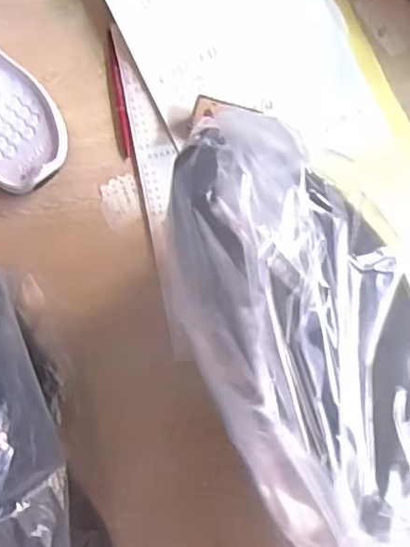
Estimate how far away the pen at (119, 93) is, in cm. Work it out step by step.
Edge pixels: (109, 29), (126, 159)
Real size across the view ~ 13.3 cm
Size in the image = sqrt((126 - 109)**2 + (159 - 29)**2) = 131 px
Focal length ~ 580 px
Depth = focal length * real size / size in the image = 580 * 13.3 / 131 = 58.9 cm
